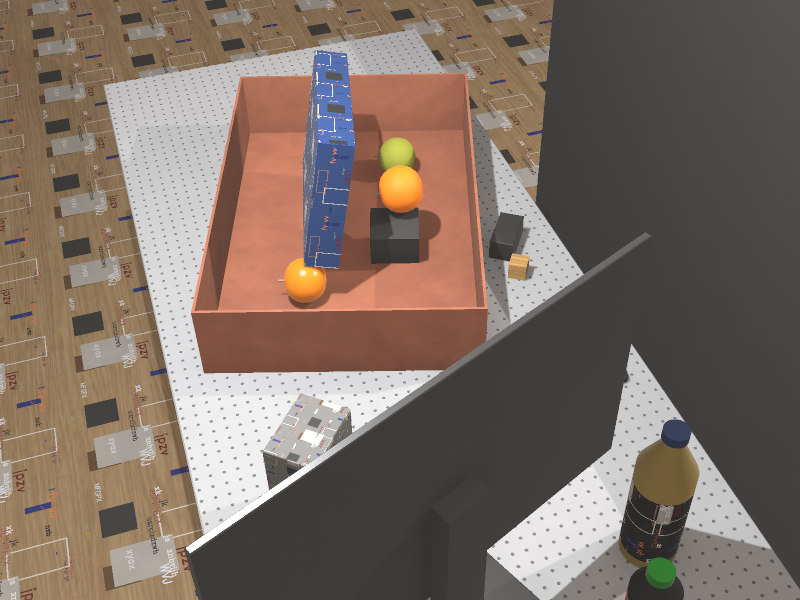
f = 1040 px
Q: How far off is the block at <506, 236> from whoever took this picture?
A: 164 centimeters
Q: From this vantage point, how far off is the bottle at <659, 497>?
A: 114 centimeters
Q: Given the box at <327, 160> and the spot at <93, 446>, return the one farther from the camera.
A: the spot at <93, 446>
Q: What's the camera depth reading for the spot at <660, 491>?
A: 114 centimeters
